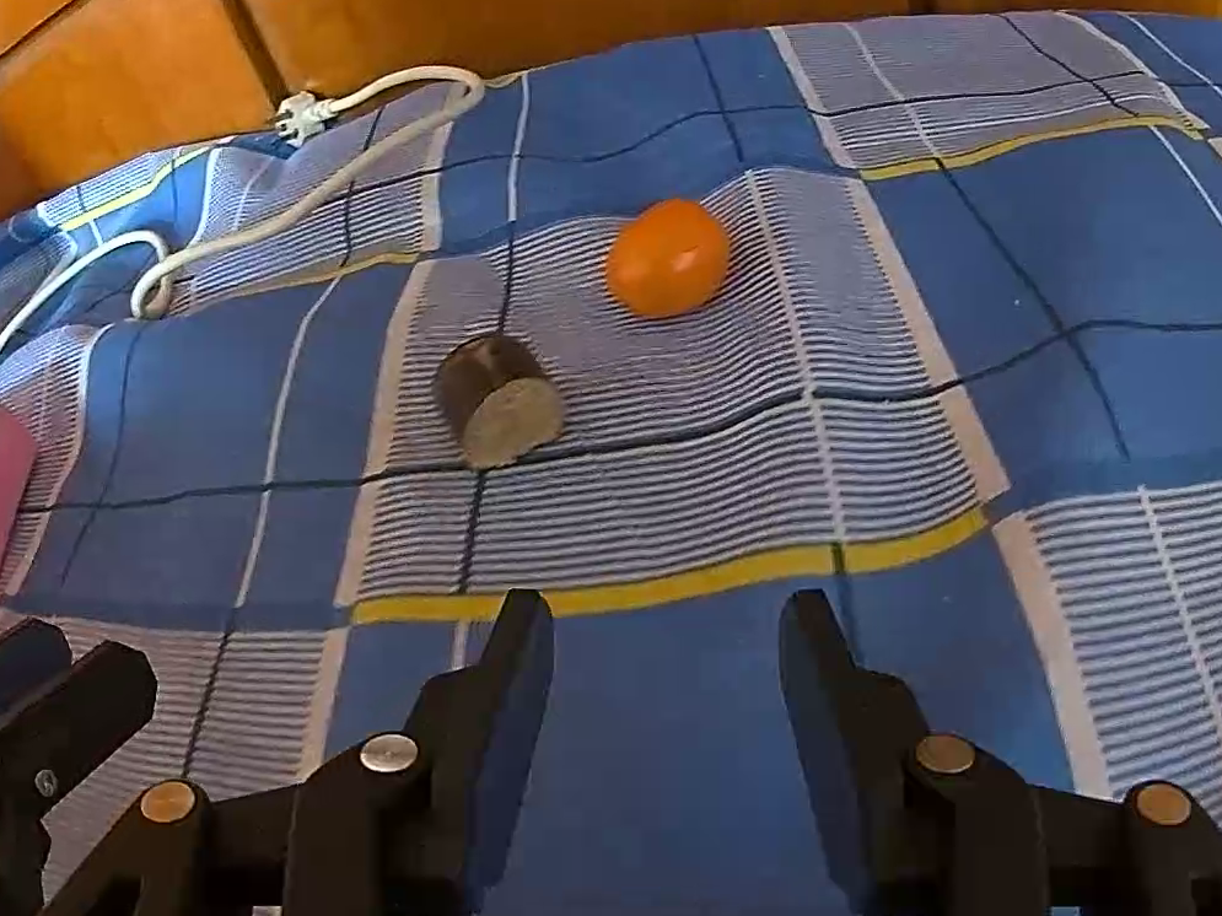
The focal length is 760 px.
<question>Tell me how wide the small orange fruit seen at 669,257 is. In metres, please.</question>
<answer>I'd put it at 0.04 m.</answer>
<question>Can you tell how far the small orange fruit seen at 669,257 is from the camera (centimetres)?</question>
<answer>Depth: 22 cm.</answer>
